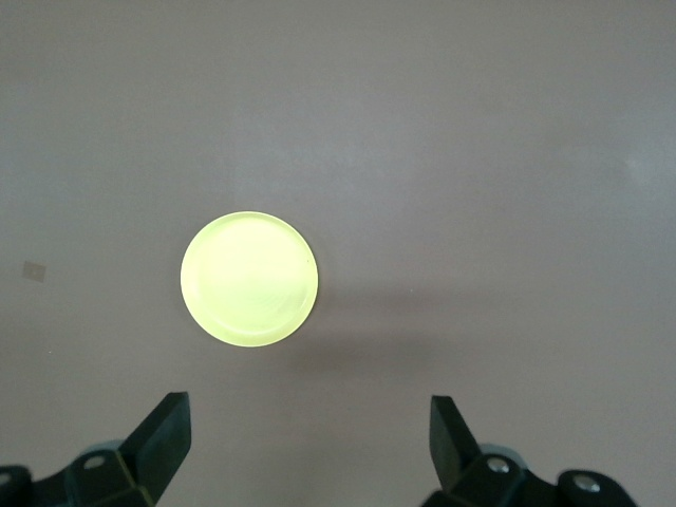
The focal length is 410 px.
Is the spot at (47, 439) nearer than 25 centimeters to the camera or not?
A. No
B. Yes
A
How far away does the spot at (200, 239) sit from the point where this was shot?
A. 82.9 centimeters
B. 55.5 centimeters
B
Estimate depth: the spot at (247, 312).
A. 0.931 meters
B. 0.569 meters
B
